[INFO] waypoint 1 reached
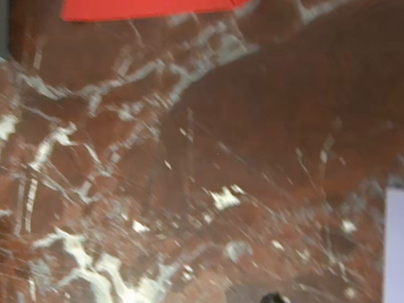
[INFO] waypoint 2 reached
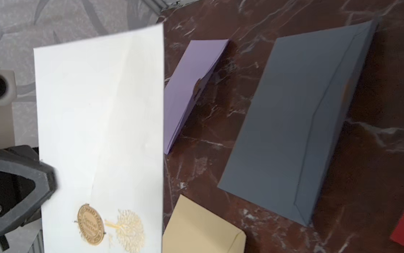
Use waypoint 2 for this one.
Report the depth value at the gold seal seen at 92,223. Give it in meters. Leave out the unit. 0.14
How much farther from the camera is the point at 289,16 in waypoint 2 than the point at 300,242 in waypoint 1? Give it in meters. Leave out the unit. 0.22
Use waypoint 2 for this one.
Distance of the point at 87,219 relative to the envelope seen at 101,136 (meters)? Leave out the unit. 0.05
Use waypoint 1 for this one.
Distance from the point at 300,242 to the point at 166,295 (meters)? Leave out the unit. 0.07
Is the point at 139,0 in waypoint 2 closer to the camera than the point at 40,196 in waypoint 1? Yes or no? no
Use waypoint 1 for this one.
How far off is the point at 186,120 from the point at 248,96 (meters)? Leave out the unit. 0.03
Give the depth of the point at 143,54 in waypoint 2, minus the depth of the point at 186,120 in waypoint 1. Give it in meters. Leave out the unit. -0.08
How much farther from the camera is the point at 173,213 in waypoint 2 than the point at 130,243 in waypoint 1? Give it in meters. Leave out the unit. 0.17
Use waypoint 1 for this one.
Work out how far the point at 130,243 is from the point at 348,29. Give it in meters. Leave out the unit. 0.15
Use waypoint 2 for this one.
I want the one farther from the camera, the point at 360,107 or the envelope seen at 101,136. point at 360,107
